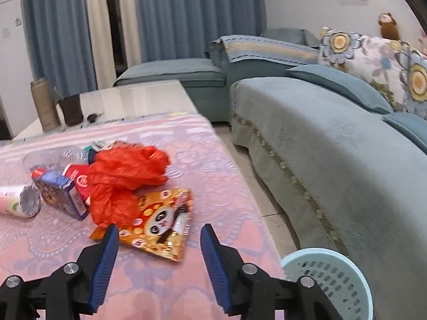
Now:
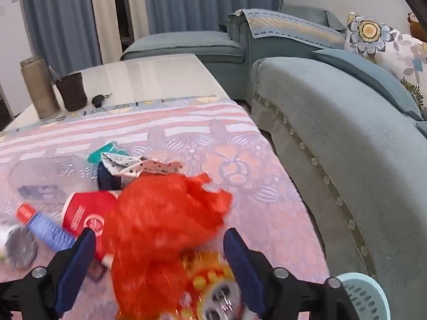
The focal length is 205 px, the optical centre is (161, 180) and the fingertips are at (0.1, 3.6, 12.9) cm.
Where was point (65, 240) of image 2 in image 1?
[64, 180]
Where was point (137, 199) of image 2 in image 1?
[108, 155]
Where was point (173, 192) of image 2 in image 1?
[132, 152]
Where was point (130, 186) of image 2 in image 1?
[105, 151]
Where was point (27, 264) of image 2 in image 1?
[32, 215]
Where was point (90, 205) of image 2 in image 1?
[82, 170]
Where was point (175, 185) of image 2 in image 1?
[134, 149]
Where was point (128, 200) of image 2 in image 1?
[102, 156]
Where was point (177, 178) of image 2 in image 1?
[137, 146]
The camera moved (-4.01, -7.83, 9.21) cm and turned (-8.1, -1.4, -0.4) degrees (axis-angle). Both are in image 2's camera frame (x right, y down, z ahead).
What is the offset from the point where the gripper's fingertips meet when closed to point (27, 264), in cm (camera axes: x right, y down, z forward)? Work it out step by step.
In image 1: (32, 215)
Lens distortion: too large to triangulate
Depth by eye ≈ 17.4 cm
Right of the camera ≈ -14.7 cm
Down from the camera ≈ 9.2 cm
From the fingertips = (right, down, depth) - fingertips = (-14.7, 9.2, 17.4) - (0.1, 3.6, 12.9) = (-14.8, 5.6, 4.5) cm
Between the fingers? no
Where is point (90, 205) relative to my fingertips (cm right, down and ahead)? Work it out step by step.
In image 1: (82, 170)
Lens distortion: small
Without the rotation = (82, 170) rotated by (8.1, 1.4, 0.4) degrees = (87, 140)
Disparity in y = 140 - 205 = -65 px
Pixels from centre = 140 - 180 = -40 px
Depth = (focal length × move down - pixels from centre × move ahead) / disparity = (205 × (-7.83) - (-40) × 9.21) / (-65) = (-1605.15 - (-368.4)) / (-65) = -1236.75 / (-65) = 19.0 cm
Right of the camera ≈ -7.0 cm
Down from the camera ≈ 2.4 cm
From the fingertips = (right, down, depth) - fingertips = (-7.0, 2.4, 19.0) - (0.1, 3.6, 12.9) = (-7.1, -1.2, 6.1) cm
Between the fingers? no
